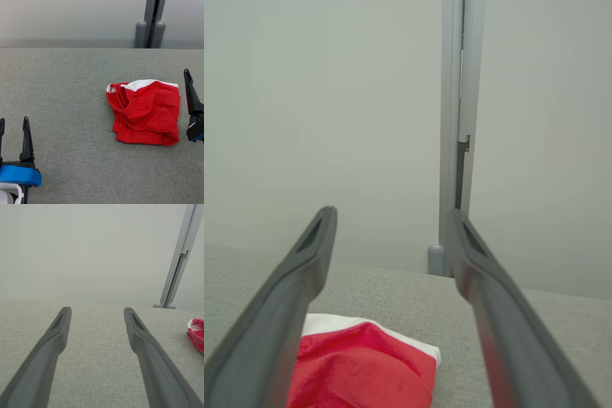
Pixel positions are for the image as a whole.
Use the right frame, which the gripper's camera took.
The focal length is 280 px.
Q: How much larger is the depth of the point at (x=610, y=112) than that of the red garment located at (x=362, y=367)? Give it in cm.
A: 27.1
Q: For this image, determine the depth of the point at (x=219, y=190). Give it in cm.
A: 75.8
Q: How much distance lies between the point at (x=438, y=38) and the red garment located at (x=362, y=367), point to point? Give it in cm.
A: 49.9
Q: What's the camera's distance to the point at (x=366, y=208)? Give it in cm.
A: 65.4
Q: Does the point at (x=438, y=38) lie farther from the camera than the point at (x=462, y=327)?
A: yes
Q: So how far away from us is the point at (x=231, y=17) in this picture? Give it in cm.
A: 54.8
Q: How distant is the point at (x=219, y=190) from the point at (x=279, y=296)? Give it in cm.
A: 86.0
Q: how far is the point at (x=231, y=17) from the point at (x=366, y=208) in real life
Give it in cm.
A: 50.2
